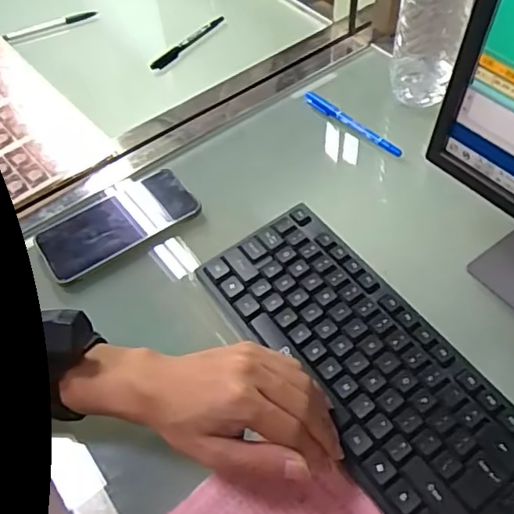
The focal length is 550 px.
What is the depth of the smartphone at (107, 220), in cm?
55.8
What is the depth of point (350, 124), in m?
0.620
